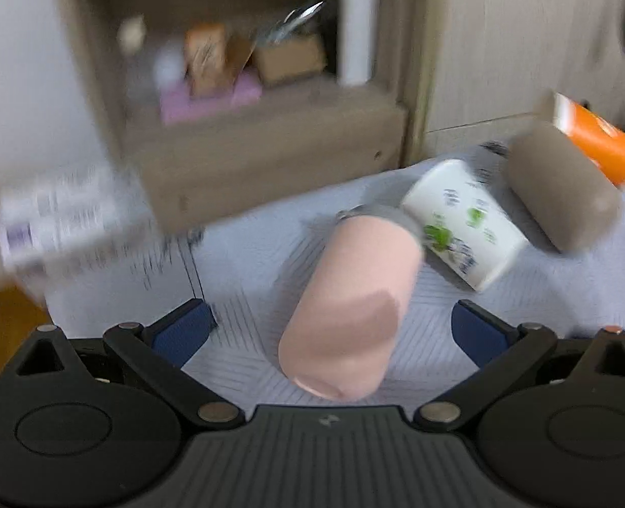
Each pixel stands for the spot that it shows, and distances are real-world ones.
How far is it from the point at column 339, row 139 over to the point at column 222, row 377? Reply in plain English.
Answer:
The direct distance between the point at column 339, row 139 and the point at column 222, row 377 works out to 47.6 cm.
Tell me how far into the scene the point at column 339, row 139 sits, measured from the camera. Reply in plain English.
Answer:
Measured from the camera, the point at column 339, row 139 is 60.8 cm away.
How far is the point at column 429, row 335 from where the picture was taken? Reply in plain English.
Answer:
The distance from the camera to the point at column 429, row 335 comes out to 24.7 cm.
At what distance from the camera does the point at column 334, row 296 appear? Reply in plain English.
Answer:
As far as I can tell, the point at column 334, row 296 is 20.6 cm from the camera.
